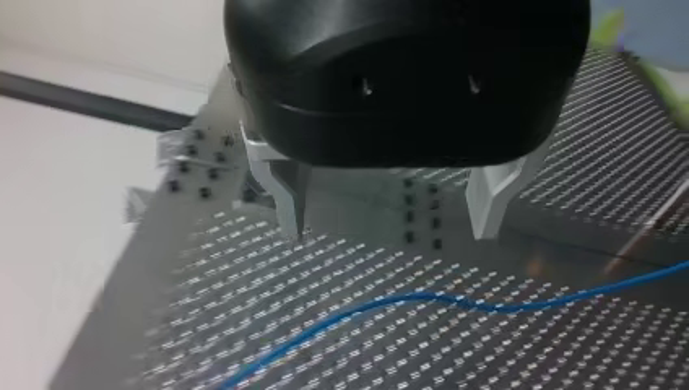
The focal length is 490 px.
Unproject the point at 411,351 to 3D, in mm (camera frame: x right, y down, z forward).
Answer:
(51, 118, 410)

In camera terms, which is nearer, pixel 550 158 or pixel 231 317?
pixel 231 317

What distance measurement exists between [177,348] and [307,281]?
0.399 ft

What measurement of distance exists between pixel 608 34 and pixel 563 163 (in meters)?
0.628

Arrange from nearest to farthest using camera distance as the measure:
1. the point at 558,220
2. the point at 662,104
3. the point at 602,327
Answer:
the point at 602,327
the point at 558,220
the point at 662,104

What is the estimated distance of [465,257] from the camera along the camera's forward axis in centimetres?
51.1

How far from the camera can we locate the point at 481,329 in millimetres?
446

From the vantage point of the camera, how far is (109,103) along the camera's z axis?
600 millimetres

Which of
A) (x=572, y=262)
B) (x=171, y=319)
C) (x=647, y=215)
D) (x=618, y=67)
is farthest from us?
(x=618, y=67)

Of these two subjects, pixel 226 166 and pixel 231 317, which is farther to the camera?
pixel 226 166

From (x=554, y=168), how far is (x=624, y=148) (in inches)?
7.25

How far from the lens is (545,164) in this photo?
2.259 feet

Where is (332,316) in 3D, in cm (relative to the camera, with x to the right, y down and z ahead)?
(-1.5, 8.9, 41.6)

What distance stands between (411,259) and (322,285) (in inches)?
4.00

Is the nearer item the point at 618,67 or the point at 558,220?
the point at 558,220

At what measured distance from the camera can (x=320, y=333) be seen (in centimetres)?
39.9

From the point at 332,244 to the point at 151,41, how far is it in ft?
4.978

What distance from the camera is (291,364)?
37.6 centimetres

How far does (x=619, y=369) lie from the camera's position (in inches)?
17.83

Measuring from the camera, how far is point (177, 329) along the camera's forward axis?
0.374m

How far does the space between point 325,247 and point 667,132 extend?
28.51 inches

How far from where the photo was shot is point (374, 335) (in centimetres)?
41.3

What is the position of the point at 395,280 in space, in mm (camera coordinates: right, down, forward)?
(43, 66, 463)
